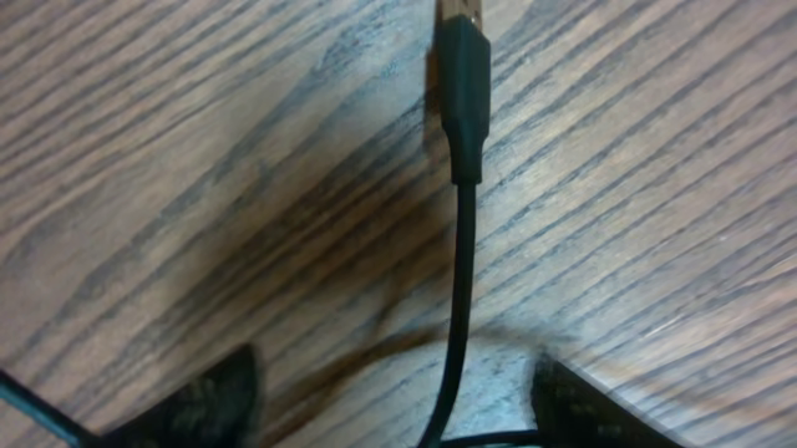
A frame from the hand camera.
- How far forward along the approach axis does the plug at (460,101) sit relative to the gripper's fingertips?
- ~2.4cm.
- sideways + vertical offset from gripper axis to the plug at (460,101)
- 1.4cm to the right, then 5.7cm up.
